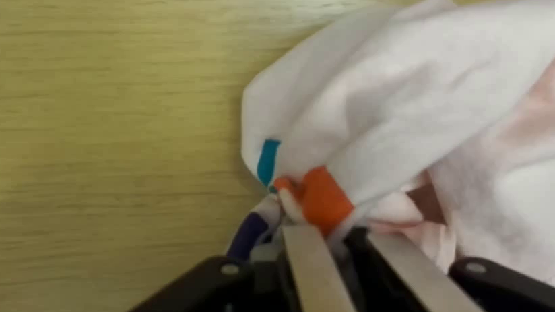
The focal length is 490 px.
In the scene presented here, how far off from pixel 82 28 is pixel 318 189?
0.330 feet

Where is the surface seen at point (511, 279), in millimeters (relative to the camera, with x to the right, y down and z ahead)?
(55, 29, 123)

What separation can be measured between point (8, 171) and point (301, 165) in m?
0.107

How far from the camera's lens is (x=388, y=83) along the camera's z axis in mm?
137

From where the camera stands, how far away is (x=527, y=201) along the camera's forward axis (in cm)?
15.2

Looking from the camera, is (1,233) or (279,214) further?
(1,233)

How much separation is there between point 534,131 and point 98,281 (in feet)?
0.520

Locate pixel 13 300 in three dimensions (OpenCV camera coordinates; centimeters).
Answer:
(-10.1, 5.5, 18.0)

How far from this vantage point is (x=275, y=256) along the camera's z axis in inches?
5.39

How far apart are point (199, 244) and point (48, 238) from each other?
0.057 m

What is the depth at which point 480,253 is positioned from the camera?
0.505ft

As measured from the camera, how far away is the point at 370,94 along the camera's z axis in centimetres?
13.8

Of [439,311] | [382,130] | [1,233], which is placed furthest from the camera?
[1,233]

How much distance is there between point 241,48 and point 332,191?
0.242 feet

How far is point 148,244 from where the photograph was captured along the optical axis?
189 millimetres

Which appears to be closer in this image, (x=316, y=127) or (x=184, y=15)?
(x=316, y=127)

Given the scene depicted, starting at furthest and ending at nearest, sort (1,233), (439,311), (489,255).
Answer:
(1,233) > (489,255) > (439,311)

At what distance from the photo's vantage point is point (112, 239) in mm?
185

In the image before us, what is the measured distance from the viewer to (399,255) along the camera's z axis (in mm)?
129

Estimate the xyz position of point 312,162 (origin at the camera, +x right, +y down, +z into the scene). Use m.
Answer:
(0.010, 0.002, 0.148)

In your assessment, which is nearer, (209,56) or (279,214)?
(279,214)

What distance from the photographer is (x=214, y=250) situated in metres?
0.196

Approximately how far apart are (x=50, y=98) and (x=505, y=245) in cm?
15.7
